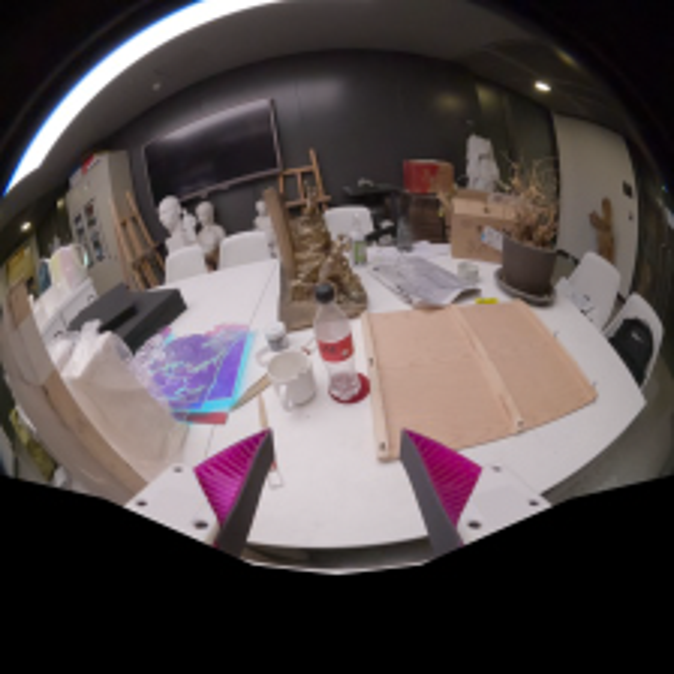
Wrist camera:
Q: Which has the lower depth value, the white table near (332,452) or the iridescent sheet near (200,368)?
A: The white table
Q: Between the small pale cup near (296,383) and the point at (467,320), what's the distance in centimeters?
A: About 51 cm
Q: Find which of the brown board near (482,368) and the dried plant near (534,209) lies farther from the camera.
A: The dried plant
Q: Estimate the real-world distance between the point at (218,191) and the brown board near (482,368). Give it in centimeters.
A: About 272 cm
Q: what depth is the small pale cup near (296,383) at
Give it in centimeters.
A: About 48 cm
Q: Estimate the distance from the camera to the point at (534,332). Give it in centimeters.
A: About 60 cm
